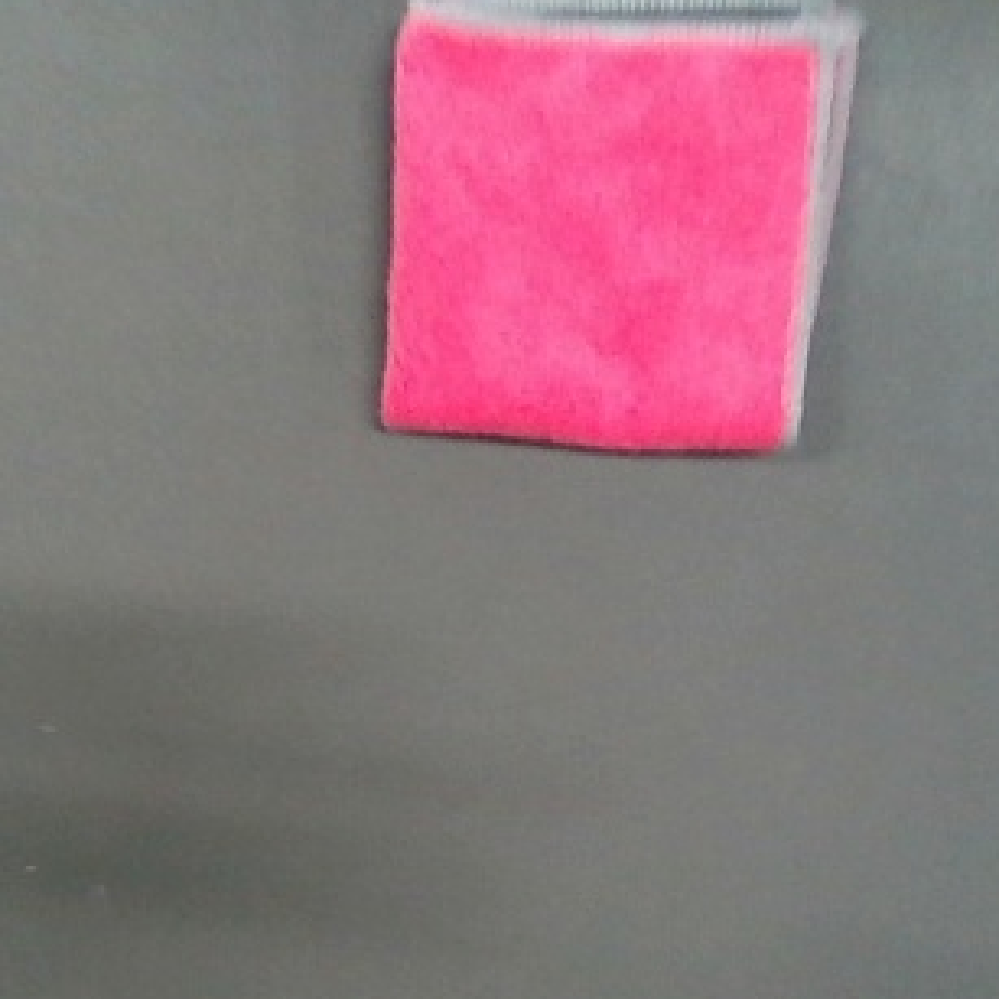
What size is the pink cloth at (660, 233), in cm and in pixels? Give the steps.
Actual span ≈ 12.0 cm
Opposite edges: (394, 219), (820, 242)
Span in the image = √((820 - 394)² + (242 - 219)²) = 427 px
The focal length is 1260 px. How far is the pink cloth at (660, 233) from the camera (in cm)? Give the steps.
Depth = focal length · actual span / span in the image = 1260 · 12.0 / 427 = 35.4 cm
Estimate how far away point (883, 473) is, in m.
0.38
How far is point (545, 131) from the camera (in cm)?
35.2
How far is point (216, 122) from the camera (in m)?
0.38
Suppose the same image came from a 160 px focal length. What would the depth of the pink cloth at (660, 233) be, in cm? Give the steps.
Depth = focal length · actual span / span in the image = 160 · 12.0 / 427 = 4.5 cm
